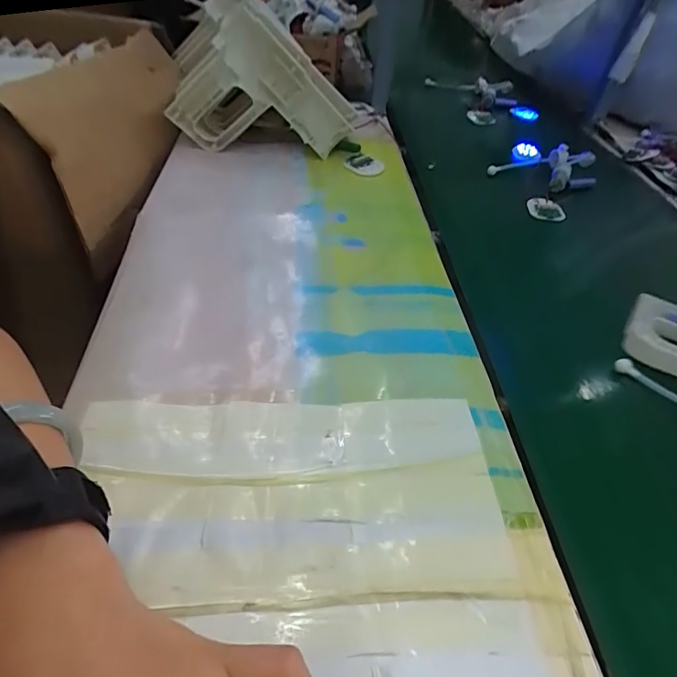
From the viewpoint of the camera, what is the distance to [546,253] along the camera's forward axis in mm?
1176

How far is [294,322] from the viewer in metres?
0.43

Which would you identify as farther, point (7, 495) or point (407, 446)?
point (407, 446)

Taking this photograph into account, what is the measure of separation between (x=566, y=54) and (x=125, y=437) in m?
1.02

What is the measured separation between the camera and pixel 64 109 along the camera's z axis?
0.55 meters

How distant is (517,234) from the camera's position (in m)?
1.16

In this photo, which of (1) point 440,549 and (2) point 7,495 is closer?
(2) point 7,495

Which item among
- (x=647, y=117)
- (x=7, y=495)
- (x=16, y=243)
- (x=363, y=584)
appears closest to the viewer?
(x=7, y=495)

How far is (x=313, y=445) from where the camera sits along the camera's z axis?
339 mm

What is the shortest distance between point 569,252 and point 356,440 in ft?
3.29

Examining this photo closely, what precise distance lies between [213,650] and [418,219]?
0.47 metres

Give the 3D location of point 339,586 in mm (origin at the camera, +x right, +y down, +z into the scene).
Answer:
(1, 148, 276)

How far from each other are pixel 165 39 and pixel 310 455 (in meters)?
1.25

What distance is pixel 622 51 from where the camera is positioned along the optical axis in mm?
766

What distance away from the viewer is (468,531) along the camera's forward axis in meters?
0.30

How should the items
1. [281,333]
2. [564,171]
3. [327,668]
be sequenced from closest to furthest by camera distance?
[327,668] → [281,333] → [564,171]

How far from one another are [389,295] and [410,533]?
24.5 cm

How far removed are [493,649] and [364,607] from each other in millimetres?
74

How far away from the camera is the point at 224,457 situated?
332 millimetres

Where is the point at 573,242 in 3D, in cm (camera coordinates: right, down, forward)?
(56.0, -23.0, 110.4)

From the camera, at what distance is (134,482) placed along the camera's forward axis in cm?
31.1

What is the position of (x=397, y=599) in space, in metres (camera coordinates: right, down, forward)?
(0.035, 0.154, 0.273)
